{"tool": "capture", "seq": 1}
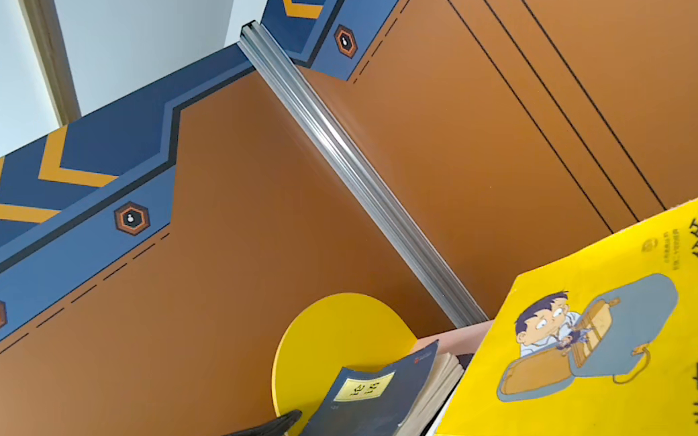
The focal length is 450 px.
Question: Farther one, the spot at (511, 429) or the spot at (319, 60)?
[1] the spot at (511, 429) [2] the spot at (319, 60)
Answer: [2] the spot at (319, 60)

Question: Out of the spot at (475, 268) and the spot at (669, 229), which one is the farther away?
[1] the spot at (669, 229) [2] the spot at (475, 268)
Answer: [2] the spot at (475, 268)

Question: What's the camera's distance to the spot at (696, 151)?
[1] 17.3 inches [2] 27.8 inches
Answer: [1] 17.3 inches

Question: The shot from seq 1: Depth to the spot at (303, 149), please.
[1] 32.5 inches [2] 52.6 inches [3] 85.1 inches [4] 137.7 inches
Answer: [1] 32.5 inches

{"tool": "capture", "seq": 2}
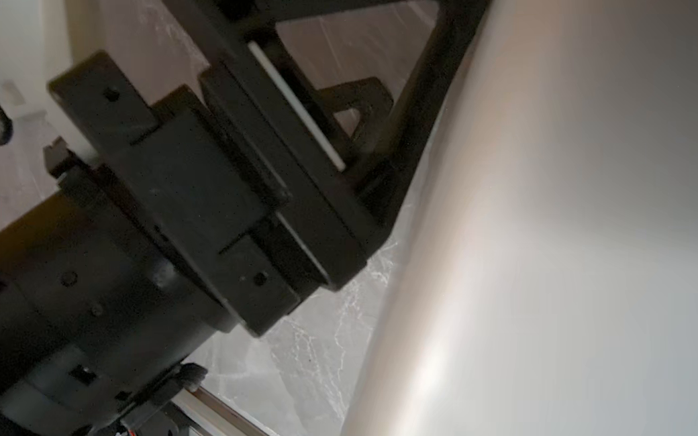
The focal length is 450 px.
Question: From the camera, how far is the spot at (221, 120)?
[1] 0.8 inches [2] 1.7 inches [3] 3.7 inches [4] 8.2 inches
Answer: [3] 3.7 inches

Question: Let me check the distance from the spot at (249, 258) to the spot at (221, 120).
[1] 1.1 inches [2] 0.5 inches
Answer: [1] 1.1 inches

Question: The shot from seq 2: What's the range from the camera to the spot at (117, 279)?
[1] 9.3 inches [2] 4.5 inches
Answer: [2] 4.5 inches

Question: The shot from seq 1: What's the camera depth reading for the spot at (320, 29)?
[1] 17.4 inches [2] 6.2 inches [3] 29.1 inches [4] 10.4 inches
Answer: [3] 29.1 inches

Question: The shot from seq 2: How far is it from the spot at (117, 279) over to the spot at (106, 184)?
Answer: 0.9 inches

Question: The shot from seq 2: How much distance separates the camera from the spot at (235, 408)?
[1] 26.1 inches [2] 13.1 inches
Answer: [2] 13.1 inches

